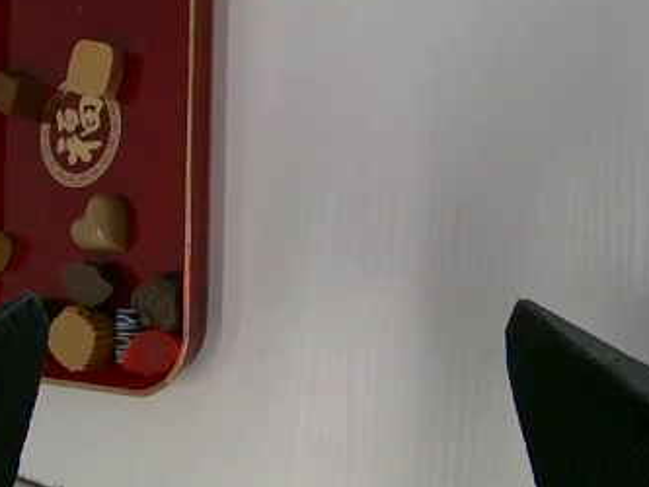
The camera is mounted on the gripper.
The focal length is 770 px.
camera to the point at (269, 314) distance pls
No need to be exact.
That's 312 mm.
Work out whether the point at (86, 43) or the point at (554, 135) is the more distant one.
The point at (86, 43) is deeper.
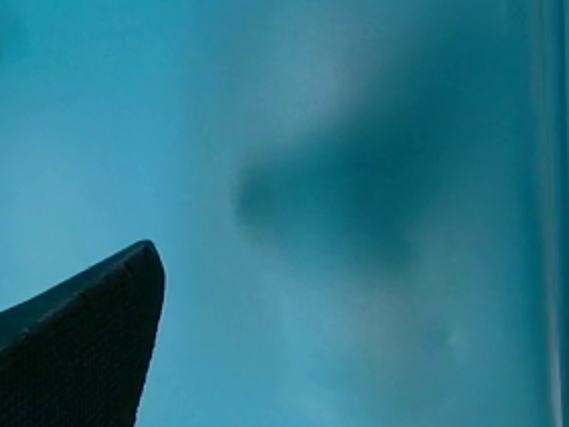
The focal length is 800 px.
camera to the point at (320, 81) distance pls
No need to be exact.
That's 154 mm.
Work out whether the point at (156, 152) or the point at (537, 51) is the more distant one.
The point at (156, 152) is deeper.
